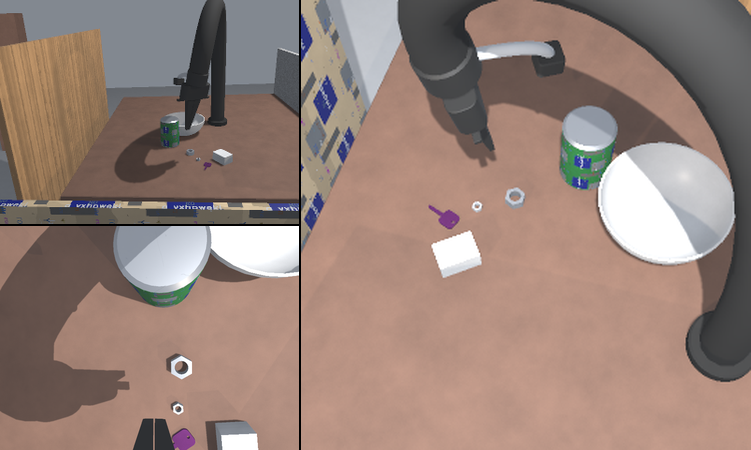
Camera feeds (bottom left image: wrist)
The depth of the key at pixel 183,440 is 25 cm.
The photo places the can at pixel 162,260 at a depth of 14 cm.
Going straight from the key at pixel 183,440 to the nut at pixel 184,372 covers 9 cm.
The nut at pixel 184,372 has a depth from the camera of 24 cm.
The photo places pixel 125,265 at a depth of 14 cm.
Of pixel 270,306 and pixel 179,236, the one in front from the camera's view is pixel 179,236.
